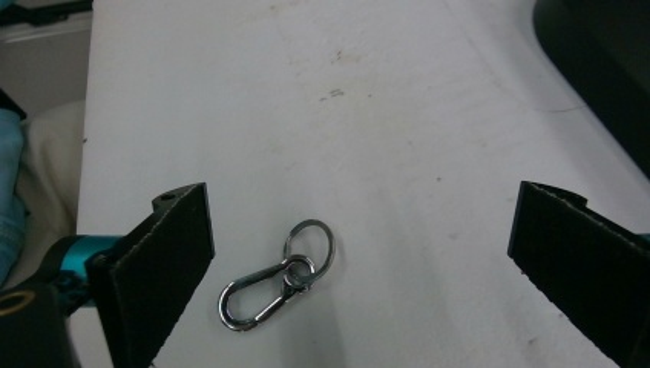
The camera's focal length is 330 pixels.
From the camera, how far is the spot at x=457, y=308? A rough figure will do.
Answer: Somewhere near 152mm.
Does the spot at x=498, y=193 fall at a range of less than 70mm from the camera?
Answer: nope
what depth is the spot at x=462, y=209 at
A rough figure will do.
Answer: It's roughly 173mm from the lens.
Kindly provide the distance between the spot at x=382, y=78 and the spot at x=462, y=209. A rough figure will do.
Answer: Just about 98mm.
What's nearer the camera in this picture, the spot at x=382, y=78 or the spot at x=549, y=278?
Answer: The spot at x=549, y=278 is nearer.
